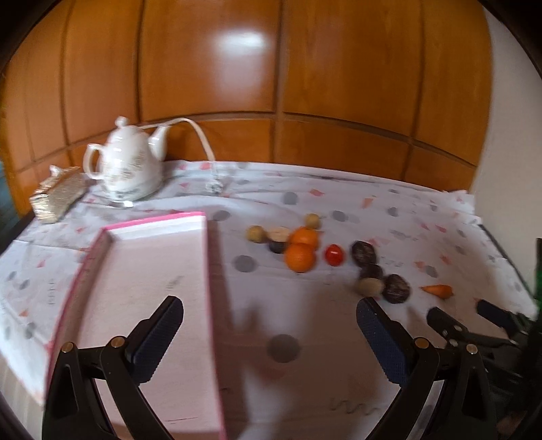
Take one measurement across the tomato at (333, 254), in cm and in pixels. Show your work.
Real span ≈ 2.9 cm
Opposite edges: (328, 246), (340, 264)
Span in pixels = √((340 − 328)² + (264 − 246)²) = 22 px
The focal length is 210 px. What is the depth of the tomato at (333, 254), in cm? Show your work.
Depth = focal length × real span ÷ span in pixels = 210 × 2.9 ÷ 22 = 27.7 cm
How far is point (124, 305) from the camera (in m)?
0.192
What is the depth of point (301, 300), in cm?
22.4
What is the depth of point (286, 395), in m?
0.138
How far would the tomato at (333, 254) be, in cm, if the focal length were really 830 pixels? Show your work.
Depth = focal length × real span ÷ span in pixels = 830 × 2.9 ÷ 22 = 109.4 cm
